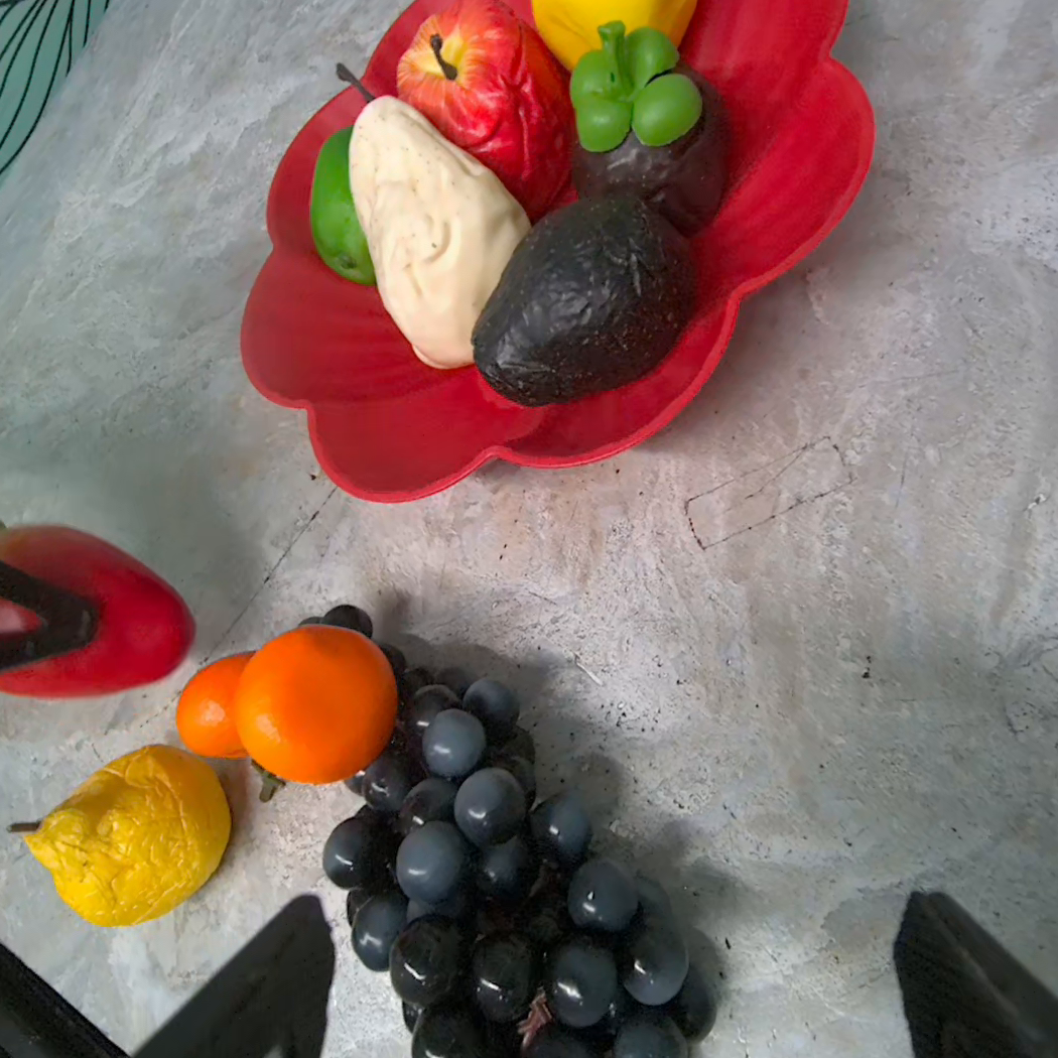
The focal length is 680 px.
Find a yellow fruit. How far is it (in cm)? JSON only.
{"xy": [131, 843], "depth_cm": 22.8}
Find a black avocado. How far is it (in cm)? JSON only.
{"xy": [587, 310], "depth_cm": 21.8}
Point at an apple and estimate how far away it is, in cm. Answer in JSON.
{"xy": [480, 76], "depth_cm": 25.4}
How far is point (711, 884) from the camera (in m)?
0.199
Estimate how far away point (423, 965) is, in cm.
15.8
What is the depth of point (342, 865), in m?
0.188
